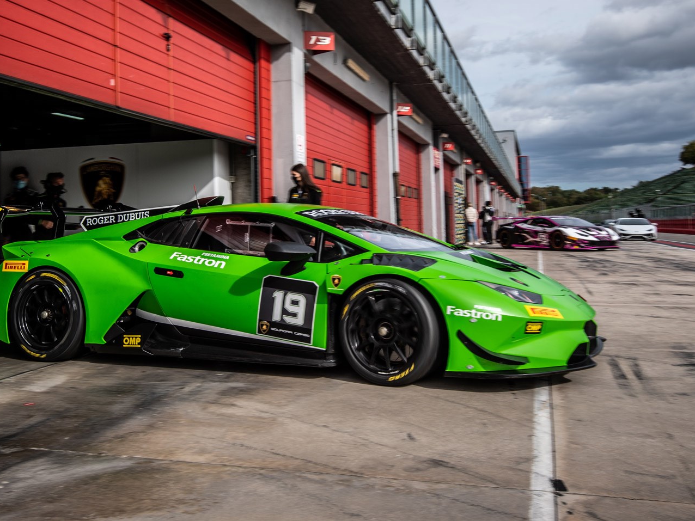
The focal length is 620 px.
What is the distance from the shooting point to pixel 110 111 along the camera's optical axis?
6758mm

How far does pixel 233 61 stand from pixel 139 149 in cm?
199

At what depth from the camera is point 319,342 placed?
4059 millimetres

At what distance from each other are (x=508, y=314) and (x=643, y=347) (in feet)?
6.68

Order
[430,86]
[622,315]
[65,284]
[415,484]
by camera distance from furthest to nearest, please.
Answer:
[430,86]
[622,315]
[65,284]
[415,484]

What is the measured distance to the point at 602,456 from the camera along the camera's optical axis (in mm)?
2815

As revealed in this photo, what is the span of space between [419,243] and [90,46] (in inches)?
159

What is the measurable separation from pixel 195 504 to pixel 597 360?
343 centimetres

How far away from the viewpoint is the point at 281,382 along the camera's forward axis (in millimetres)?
4152

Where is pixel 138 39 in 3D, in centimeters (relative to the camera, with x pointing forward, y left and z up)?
(696, 237, 250)

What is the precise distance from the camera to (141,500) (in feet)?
7.69

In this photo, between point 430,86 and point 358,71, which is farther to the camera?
point 430,86

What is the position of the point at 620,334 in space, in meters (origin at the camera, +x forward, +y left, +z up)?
(5.68, -2.42, -0.66)

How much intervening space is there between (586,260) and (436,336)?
12.8 m

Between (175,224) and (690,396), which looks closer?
(690,396)

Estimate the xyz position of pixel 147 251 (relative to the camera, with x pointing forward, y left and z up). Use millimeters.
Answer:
(4614, 1497, 65)

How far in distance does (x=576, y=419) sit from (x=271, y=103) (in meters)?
7.94

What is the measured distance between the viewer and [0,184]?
1062cm

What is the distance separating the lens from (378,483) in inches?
99.3

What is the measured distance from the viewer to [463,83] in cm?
2301

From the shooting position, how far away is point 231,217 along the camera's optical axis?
4.60m

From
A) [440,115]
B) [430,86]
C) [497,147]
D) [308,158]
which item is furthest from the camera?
[497,147]

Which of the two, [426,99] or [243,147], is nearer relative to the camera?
[243,147]
